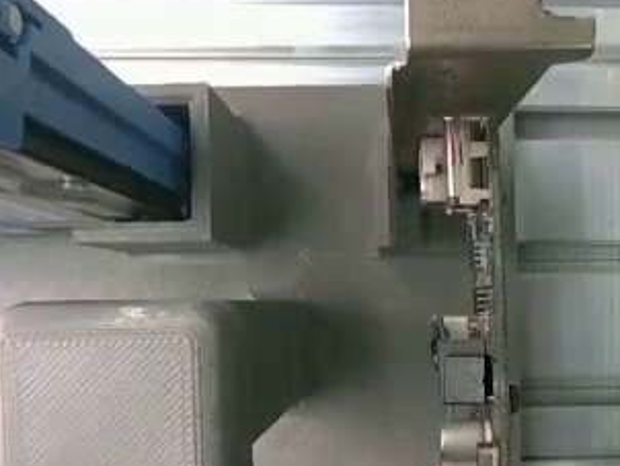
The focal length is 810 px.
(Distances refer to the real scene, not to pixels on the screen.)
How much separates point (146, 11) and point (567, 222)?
0.140 m

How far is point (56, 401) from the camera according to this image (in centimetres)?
9.6

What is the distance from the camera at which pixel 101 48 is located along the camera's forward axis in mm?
255

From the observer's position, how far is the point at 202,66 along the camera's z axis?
251 millimetres

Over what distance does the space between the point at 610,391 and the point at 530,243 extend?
1.98 inches

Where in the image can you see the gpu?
(475, 276)

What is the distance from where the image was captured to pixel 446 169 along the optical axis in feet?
0.460

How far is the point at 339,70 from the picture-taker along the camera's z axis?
246mm

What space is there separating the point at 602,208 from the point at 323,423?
0.104 meters

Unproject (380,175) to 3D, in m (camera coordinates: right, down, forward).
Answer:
(0.018, -0.014, 0.199)

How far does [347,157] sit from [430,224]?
32mm

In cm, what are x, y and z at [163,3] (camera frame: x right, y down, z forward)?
(-4.2, -6.8, 25.4)

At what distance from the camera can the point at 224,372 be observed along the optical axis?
0.318 feet

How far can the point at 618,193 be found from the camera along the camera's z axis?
0.233m

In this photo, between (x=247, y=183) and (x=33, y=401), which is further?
(x=247, y=183)

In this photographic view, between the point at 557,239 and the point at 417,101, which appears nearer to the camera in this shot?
the point at 417,101

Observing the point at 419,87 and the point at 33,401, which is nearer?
the point at 33,401

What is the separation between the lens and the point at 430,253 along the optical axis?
23.0 centimetres
